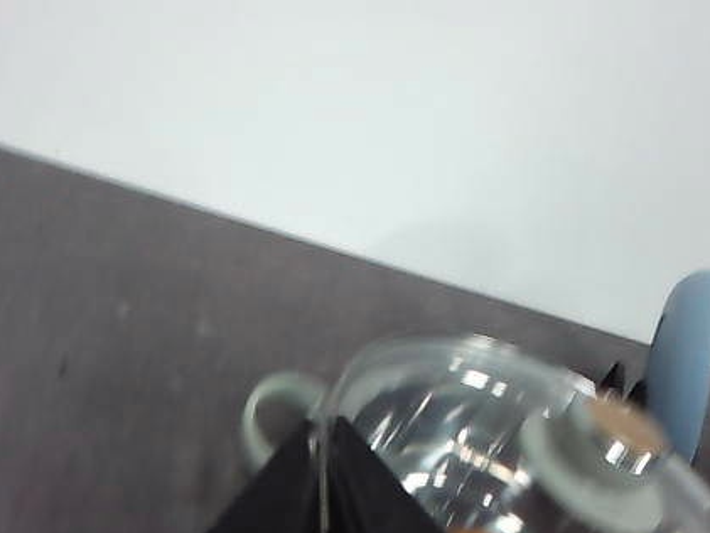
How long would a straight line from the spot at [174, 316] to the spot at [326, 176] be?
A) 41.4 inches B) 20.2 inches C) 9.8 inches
C
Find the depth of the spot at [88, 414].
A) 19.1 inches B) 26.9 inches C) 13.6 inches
A
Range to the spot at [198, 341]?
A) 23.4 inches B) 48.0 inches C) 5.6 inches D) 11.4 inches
A
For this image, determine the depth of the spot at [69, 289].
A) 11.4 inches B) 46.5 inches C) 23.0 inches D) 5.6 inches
C
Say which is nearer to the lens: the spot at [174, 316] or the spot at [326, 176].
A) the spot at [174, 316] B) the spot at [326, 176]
A
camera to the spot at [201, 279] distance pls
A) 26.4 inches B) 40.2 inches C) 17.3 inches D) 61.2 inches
A
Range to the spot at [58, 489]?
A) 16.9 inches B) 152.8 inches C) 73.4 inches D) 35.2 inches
A
